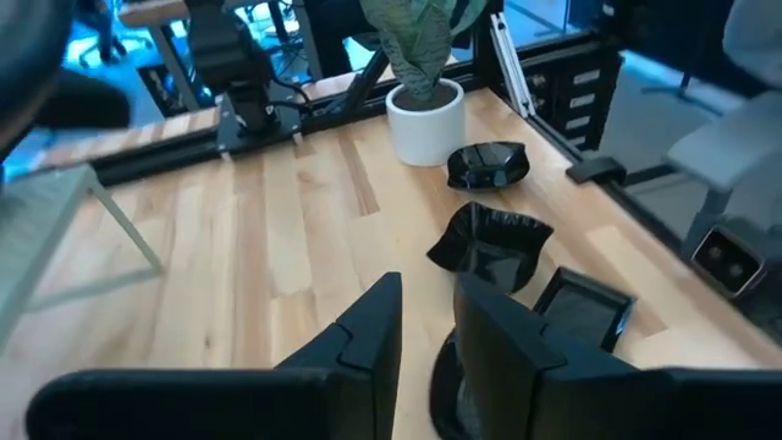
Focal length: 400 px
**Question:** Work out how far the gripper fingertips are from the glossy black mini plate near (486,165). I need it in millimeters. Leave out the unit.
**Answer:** 341

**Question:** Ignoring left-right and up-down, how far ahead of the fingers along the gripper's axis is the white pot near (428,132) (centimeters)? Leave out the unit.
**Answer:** 37.6

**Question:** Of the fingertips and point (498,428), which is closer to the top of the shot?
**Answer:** The fingertips

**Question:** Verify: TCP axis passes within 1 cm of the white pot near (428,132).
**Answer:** No

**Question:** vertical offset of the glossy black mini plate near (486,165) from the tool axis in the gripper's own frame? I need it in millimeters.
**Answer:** down: 31

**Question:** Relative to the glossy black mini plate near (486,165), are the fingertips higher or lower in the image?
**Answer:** Lower

